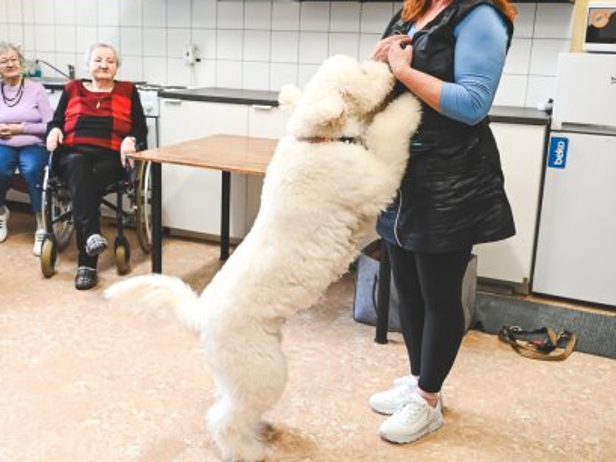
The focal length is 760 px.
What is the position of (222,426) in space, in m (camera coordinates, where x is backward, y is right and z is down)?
(-2.05, -0.23, 0.53)

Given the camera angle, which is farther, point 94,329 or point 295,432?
point 94,329

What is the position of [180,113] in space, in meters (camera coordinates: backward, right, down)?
(-4.25, -0.72, -0.66)

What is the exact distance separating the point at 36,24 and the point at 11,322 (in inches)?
114

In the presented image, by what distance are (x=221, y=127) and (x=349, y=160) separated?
247 centimetres

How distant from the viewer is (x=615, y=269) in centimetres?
344

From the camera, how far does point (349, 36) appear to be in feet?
14.2

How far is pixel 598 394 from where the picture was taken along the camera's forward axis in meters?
2.66

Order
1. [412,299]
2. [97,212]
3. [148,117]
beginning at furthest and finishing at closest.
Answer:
[148,117] → [97,212] → [412,299]

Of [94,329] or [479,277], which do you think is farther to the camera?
[479,277]

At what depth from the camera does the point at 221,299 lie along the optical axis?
1.95 m

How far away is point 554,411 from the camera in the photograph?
2.53 meters

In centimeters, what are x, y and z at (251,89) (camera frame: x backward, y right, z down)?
(-460, -35, -86)

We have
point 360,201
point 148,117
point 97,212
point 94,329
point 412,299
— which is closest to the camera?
point 360,201

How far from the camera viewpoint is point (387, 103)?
1.90m

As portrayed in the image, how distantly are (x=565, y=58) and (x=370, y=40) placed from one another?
49.6 inches

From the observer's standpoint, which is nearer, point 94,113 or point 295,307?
point 295,307

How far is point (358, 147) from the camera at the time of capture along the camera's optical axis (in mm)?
1836

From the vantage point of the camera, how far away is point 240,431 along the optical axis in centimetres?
205

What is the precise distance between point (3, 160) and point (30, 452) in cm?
232

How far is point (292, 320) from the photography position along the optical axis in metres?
3.19

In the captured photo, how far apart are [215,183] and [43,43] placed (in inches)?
78.0

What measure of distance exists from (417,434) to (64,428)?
1048 mm
